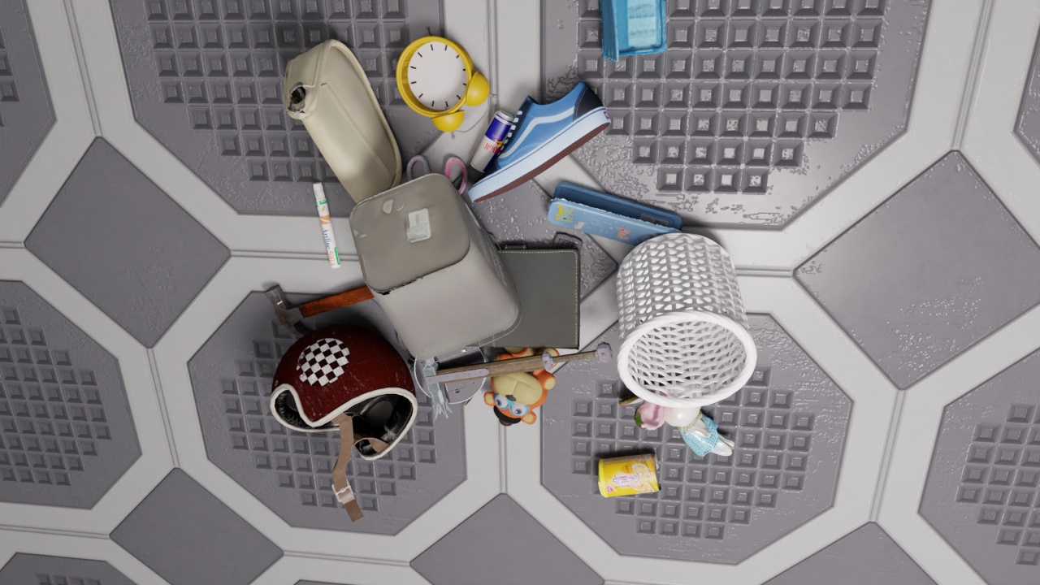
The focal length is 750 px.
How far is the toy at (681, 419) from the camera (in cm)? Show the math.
Edge pixels: (621, 399), (731, 455)
Actual span ≈ 20.5 cm
Apparent span = √((731 - 621)² + (455 - 399)²) = 123 px
Distance from the camera = focal length · actual span / apparent span = 750 · 20.5 / 123 = 125.0 cm
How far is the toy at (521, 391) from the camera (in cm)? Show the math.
Edge pixels: (525, 347), (525, 424)
Actual span ≈ 13.0 cm
Apparent span = 424 - 347 = 77 px
Distance from the camera = focal length · actual span / apparent span = 750 · 13.0 / 77 = 126.6 cm
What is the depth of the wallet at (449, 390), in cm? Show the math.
Edge pixels: (414, 380), (485, 380)
Actual span ≈ 12.5 cm
Apparent span = 485 - 414 = 71 px
Distance from the camera = focal length · actual span / apparent span = 750 · 12.5 / 71 = 132.0 cm
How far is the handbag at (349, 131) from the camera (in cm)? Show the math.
Edge pixels: (306, 52), (377, 194)
Actual span ≈ 23.5 cm
Apparent span = √((377 - 306)² + (194 - 52)²) = 159 px
Distance from the camera = focal length · actual span / apparent span = 750 · 23.5 / 159 = 110.8 cm
